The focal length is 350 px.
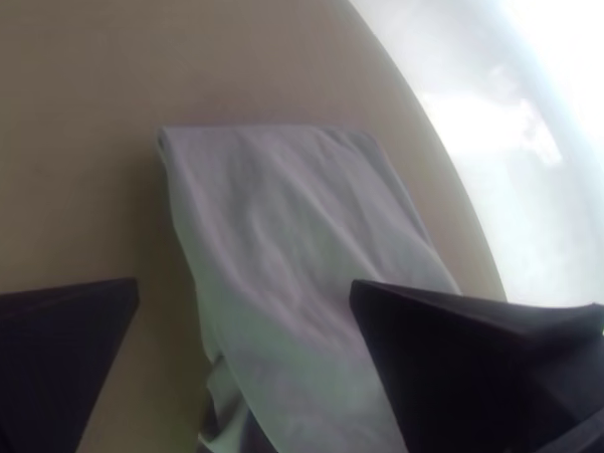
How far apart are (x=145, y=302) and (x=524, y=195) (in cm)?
53.1

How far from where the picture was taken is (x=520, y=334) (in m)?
0.047

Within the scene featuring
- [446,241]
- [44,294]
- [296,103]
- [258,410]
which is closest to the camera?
[44,294]

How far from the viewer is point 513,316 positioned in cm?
5.5

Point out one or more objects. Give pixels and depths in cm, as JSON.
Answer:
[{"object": "t-shirt", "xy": [296, 241], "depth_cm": 19.4}]

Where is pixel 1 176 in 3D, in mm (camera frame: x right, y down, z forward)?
(-185, -28, 153)

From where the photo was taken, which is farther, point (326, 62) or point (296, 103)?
point (326, 62)

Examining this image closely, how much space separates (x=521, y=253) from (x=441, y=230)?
0.754ft

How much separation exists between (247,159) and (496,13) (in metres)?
0.516

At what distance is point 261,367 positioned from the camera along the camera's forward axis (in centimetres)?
15.1

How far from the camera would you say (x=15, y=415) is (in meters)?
0.040

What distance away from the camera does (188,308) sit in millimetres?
196

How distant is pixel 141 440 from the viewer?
15.1cm

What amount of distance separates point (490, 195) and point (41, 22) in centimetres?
63.1

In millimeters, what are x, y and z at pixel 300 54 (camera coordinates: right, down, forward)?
(4, -194, 358)

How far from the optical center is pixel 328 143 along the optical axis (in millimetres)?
263

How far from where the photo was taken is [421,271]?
236mm

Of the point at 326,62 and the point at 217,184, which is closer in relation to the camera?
the point at 217,184
